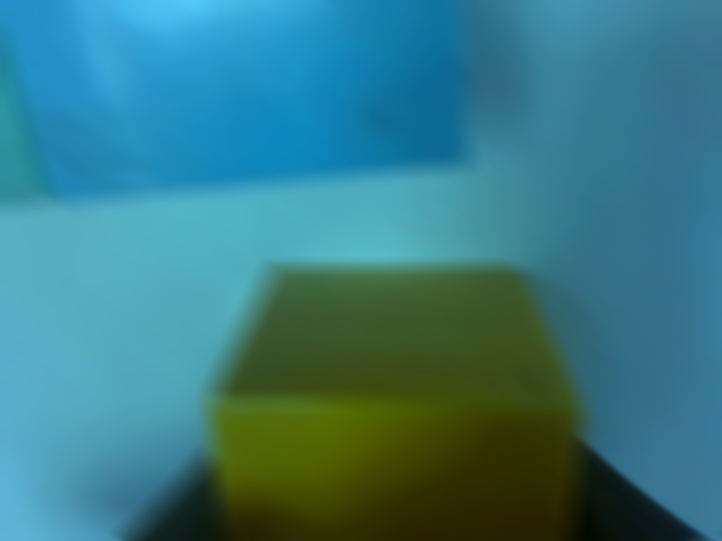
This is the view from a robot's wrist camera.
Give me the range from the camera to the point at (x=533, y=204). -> Estimated at 11.1 cm.
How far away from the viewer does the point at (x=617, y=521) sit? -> About 10.4 cm from the camera.
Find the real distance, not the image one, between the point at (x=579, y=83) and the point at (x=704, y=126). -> They're about 2.0 cm apart.
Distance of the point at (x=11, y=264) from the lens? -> Approximately 11.8 cm.
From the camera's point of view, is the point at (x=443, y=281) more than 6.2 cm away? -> yep
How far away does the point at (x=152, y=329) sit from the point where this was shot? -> It's roughly 12.3 cm from the lens.
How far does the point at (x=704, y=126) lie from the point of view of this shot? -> About 10.4 cm from the camera.
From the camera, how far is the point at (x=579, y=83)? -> Looks like 10.2 cm.
